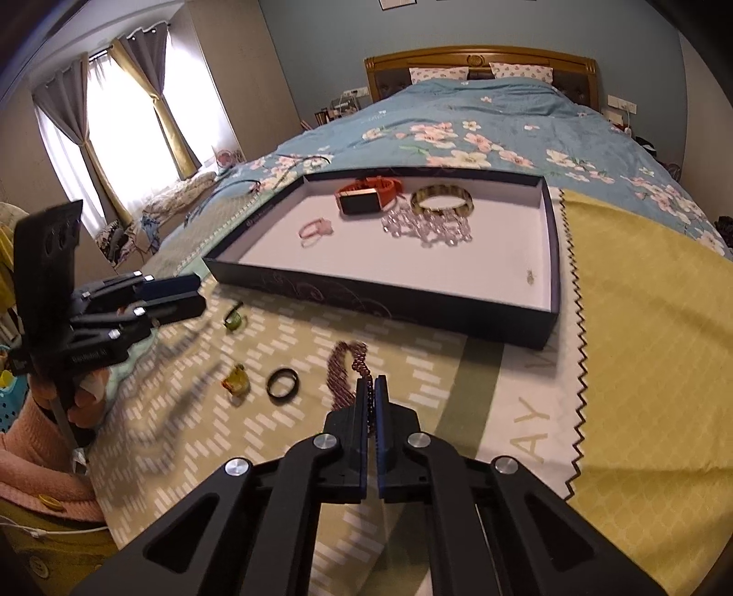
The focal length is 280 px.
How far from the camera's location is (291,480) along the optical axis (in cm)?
6.1

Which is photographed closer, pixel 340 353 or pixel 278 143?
pixel 340 353

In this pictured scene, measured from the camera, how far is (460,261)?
0.198 metres

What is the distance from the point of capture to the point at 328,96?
80.48 inches

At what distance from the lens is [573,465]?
91 mm

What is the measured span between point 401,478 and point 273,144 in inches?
114.25

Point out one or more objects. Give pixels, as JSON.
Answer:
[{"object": "maroon beaded necklace", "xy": [346, 367]}]

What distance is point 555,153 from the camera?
1.826ft

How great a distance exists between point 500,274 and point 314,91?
9.571ft

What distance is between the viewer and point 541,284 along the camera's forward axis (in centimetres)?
16.5

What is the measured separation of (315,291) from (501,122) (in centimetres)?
100.4

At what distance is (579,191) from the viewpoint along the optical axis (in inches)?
14.51

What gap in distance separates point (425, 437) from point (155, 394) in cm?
22.3

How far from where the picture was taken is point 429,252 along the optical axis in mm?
211

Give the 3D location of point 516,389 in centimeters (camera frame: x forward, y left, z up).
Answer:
(12.7, -7.6, -3.6)

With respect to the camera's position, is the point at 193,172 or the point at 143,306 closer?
the point at 143,306

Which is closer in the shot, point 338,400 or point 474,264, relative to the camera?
point 338,400

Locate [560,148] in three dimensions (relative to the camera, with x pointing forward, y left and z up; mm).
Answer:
(580, -573, 506)
